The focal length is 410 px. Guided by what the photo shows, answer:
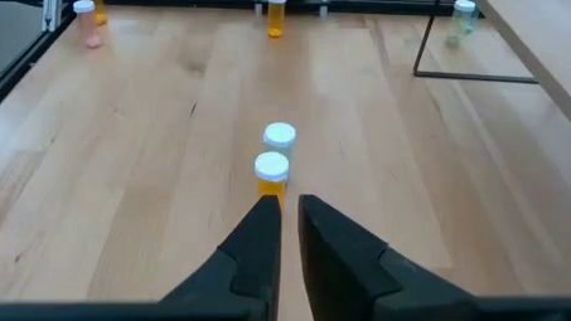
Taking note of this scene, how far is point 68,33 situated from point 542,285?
2.179 feet

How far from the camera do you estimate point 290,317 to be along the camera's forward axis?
11.55 inches

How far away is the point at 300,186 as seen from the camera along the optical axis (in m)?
0.387

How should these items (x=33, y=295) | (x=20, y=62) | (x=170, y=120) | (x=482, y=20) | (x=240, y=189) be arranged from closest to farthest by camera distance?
(x=33, y=295)
(x=240, y=189)
(x=170, y=120)
(x=20, y=62)
(x=482, y=20)

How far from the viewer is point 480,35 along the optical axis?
0.651 meters

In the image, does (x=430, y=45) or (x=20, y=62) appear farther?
(x=430, y=45)

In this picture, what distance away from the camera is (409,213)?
0.373 meters

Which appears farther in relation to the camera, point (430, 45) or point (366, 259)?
point (430, 45)

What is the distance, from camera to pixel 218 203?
365 mm

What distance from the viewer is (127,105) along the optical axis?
464 millimetres

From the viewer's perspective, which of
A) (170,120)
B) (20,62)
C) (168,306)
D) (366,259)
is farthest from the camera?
(20,62)

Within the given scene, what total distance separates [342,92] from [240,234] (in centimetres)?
44.9

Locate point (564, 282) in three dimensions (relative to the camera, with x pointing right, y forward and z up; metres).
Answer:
(0.216, 0.331, -0.095)

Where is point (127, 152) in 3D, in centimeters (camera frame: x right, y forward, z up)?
(-16.3, 40.5, 0.8)

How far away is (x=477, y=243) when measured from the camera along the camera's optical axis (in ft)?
1.158

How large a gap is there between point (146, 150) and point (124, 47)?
0.239 meters

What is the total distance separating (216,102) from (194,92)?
0.035 meters

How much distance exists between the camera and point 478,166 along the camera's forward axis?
16.67 inches

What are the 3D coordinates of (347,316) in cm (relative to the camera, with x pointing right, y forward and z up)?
(1.1, 7.3, -2.8)

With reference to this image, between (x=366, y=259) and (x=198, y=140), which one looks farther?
(x=198, y=140)

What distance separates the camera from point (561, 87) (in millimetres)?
264

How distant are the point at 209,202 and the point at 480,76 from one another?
0.411 meters

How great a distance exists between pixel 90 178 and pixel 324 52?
0.365 meters
